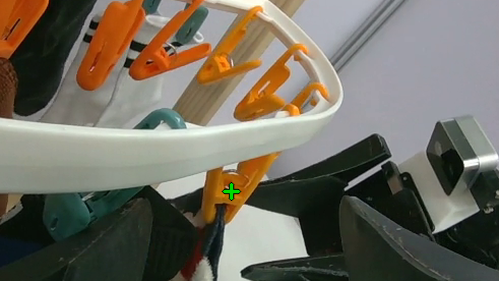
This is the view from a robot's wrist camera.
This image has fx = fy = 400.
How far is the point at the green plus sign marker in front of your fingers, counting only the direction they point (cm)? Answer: 3.4
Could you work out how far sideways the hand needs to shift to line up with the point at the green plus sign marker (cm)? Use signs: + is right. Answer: -0.6
